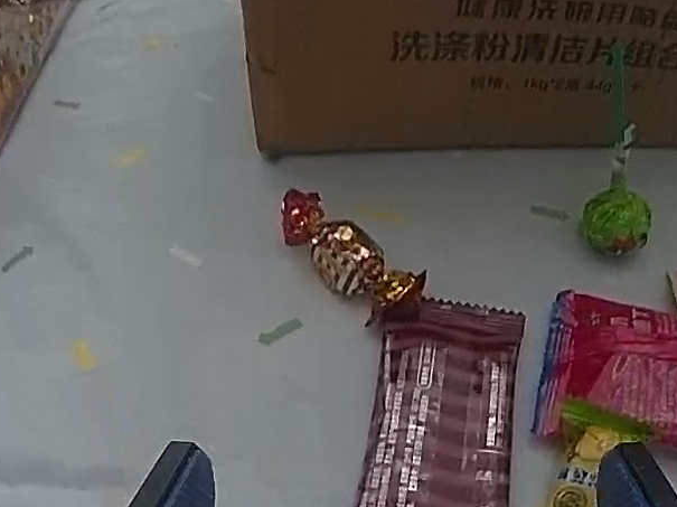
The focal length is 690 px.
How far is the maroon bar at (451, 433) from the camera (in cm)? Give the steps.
Real size ≈ 4.2 cm
Opposite edges: (369, 424), (511, 441)
Size in pixels = √((511 − 369)² + (441 − 424)²) = 143 px
Depth = focal length × real size / size in pixels = 690 × 4.2 / 143 = 20.3 cm
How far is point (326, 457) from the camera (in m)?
0.196
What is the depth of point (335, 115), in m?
0.261
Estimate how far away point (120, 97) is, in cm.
29.9
